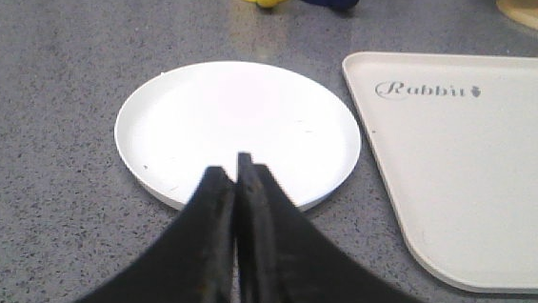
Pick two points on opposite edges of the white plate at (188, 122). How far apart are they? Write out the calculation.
Real size ~ 18.3 cm
Edges: (114, 134), (359, 136)
Size in pixels = sqrt((359 - 114)**2 + (136 - 134)**2) = 245 px
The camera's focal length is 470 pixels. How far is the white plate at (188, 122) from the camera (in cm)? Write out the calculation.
Distance from the camera = focal length * real size / size in pixels = 470 * 18.3 / 245 = 35.1 cm
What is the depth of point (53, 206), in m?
0.308
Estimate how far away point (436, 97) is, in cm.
42.8
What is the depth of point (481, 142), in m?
0.376
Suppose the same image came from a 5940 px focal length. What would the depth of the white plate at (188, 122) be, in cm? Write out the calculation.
Distance from the camera = focal length * real size / size in pixels = 5940 * 18.3 / 245 = 443.7 cm
